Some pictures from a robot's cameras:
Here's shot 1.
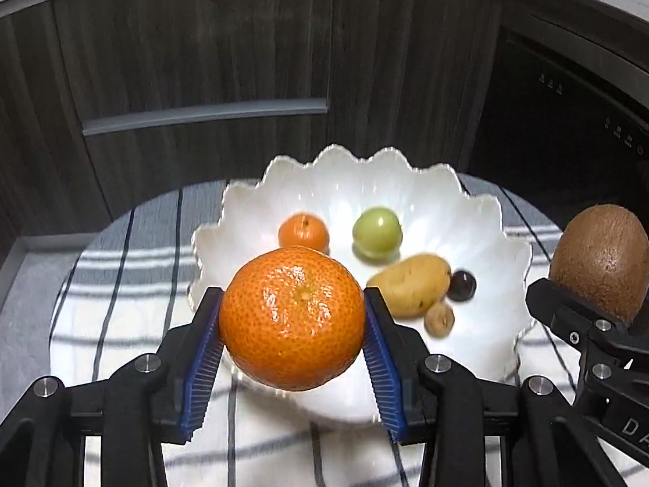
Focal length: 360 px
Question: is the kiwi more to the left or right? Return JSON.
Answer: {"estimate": "right"}

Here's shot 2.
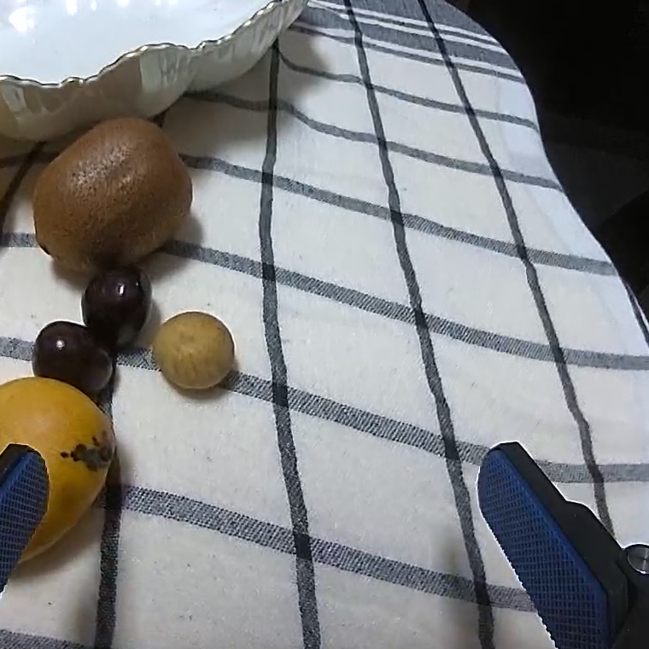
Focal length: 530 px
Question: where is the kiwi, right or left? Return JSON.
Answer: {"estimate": "left"}

